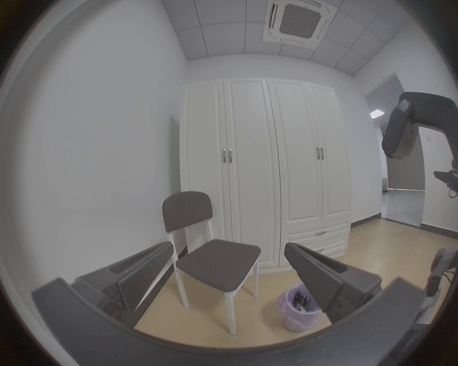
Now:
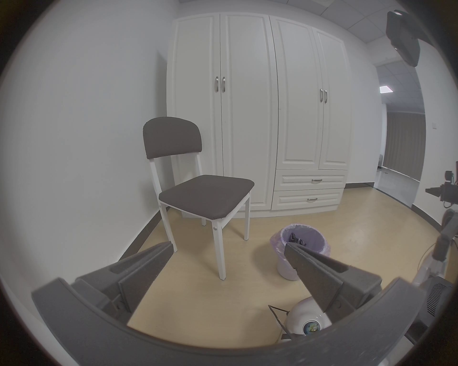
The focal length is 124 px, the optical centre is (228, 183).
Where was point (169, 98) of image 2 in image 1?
[182, 166]
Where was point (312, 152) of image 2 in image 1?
[314, 209]
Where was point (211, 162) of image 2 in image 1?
[221, 228]
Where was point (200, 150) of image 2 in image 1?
[210, 217]
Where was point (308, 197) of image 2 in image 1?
[314, 249]
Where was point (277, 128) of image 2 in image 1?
[279, 192]
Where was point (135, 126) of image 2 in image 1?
[151, 191]
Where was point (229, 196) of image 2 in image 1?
[238, 269]
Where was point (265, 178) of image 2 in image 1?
[271, 238]
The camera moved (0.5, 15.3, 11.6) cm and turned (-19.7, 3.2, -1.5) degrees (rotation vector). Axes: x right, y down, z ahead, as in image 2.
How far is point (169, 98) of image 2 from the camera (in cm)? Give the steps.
Same point in image 1: (182, 166)
Lens distortion: too large to triangulate
Depth ≈ 72.4 cm
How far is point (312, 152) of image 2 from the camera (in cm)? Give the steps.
Same point in image 1: (314, 209)
Lens distortion: too large to triangulate
Depth ≈ 85.4 cm
